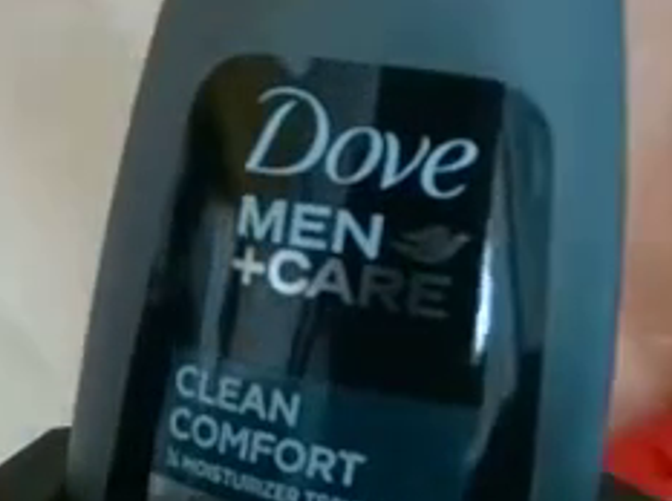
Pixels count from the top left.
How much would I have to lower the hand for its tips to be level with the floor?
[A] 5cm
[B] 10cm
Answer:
[A]
